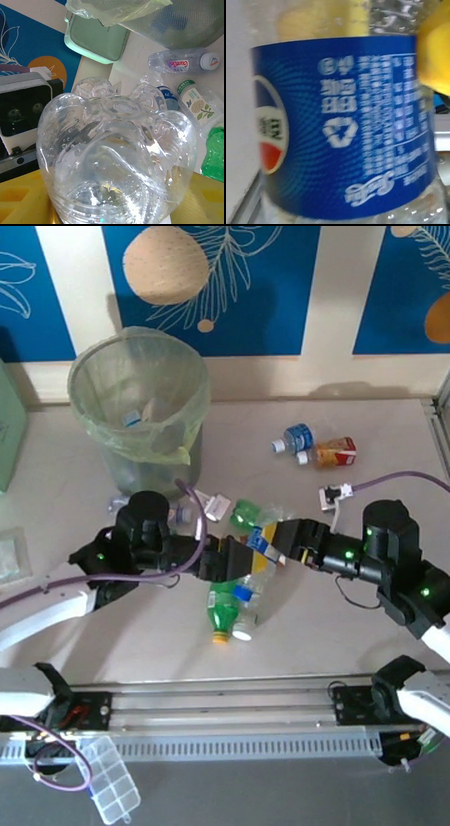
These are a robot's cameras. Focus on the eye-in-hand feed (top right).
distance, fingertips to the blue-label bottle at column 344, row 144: 1.3 inches.
